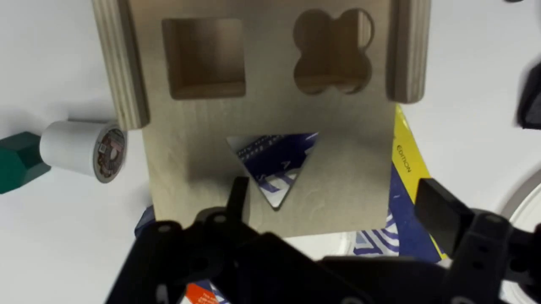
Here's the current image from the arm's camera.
measured depth of the spot at pixel [508, 127] (cm): 32
camera range to the spot at pixel [94, 49] (cm): 25
the spot at pixel [77, 74] camera range (cm): 25
the spot at pixel [110, 110] z-depth (cm): 27
which nearer the spot at pixel [205, 162] vs the spot at pixel [405, 195]: spot at pixel [205, 162]
the spot at pixel [412, 113] z distance from camera (cm): 30
